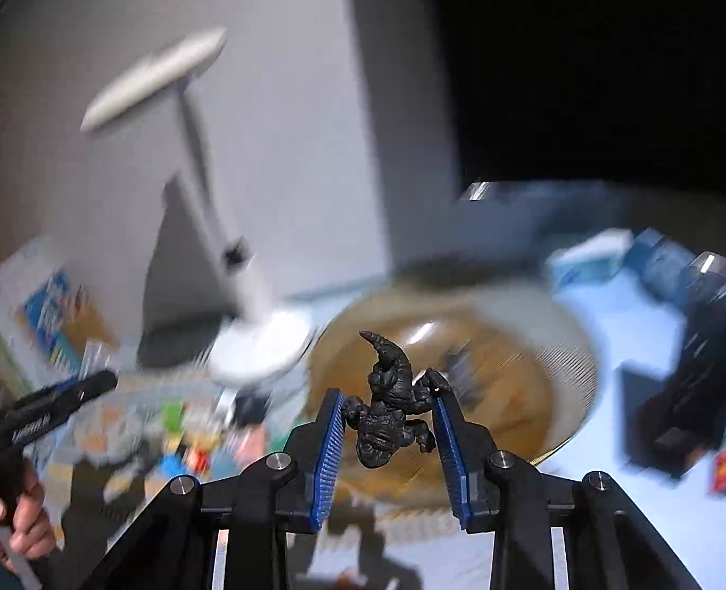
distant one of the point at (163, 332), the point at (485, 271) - the point at (163, 332)
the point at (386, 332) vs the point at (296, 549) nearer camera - the point at (296, 549)
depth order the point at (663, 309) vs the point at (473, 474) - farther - the point at (663, 309)
